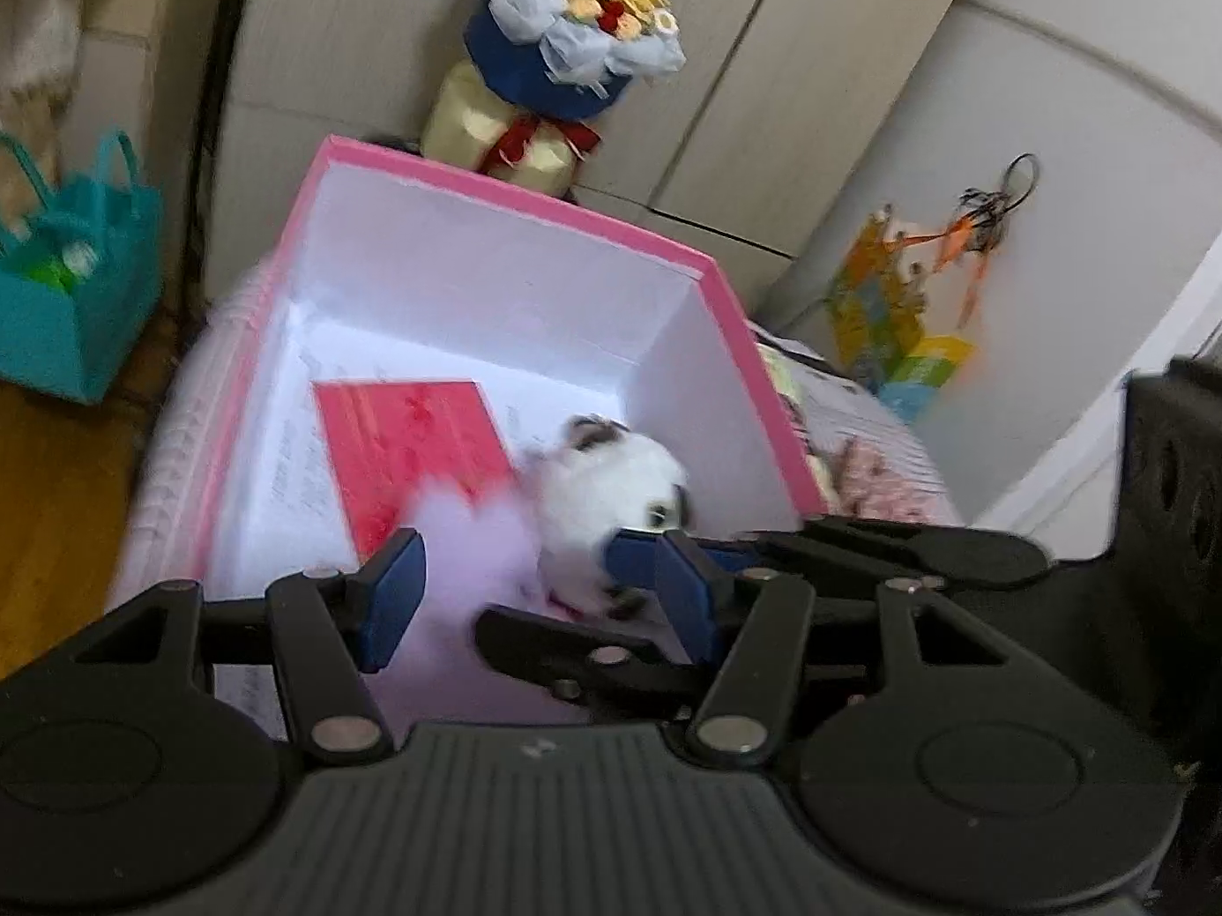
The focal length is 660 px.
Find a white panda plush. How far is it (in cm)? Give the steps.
Pixel: (607, 480)
Edge pixels: (554, 597), (646, 436)
Size in the image = sqrt((646 - 554)**2 + (597 - 436)**2) = 185 px
Physical size ~ 7.3 cm
Depth = focal length * physical size / size in the image = 660 * 7.3 / 185 = 26.0 cm
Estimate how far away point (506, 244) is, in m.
0.316
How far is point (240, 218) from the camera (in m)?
0.964
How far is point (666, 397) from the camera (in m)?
0.349
